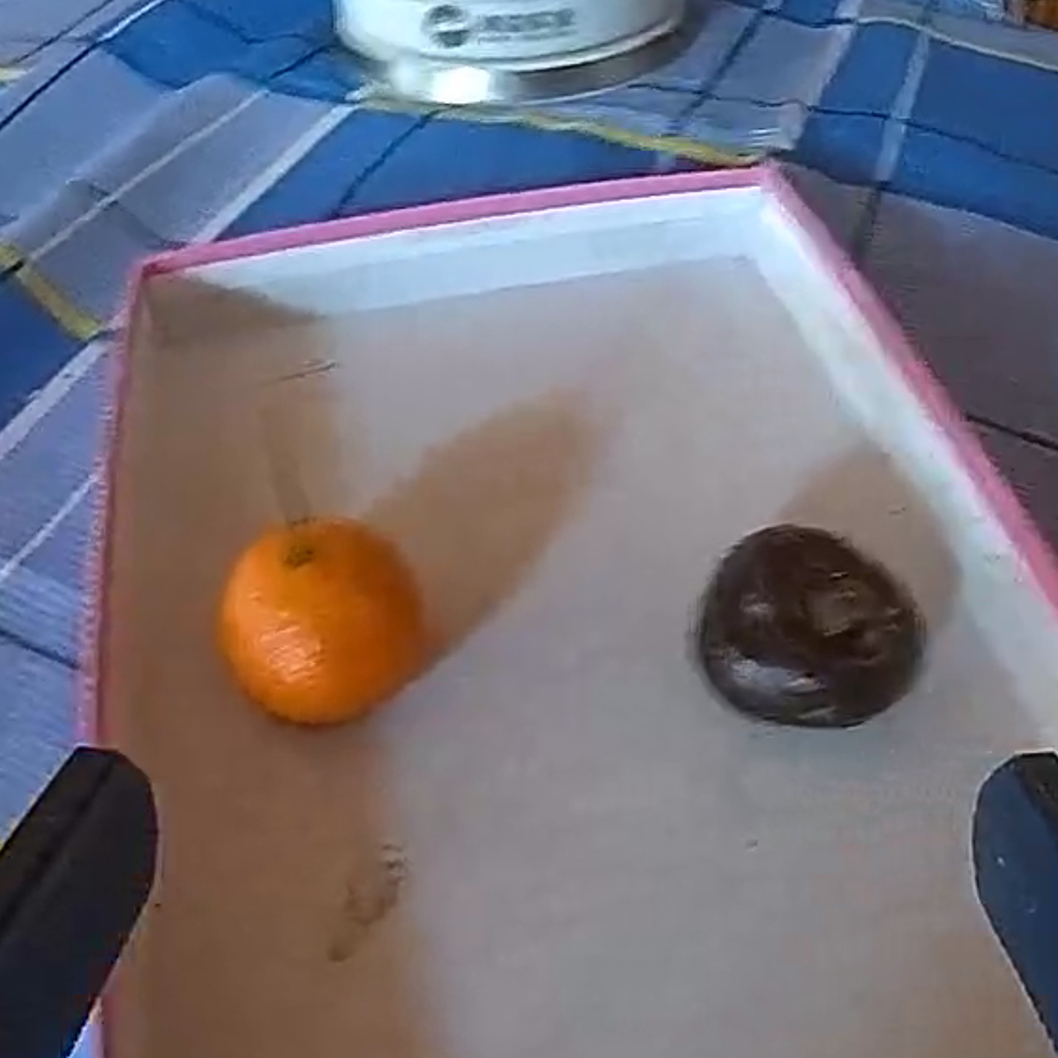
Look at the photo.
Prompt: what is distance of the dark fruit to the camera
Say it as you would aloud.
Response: twenty-two centimetres

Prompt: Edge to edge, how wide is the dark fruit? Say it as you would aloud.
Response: five centimetres

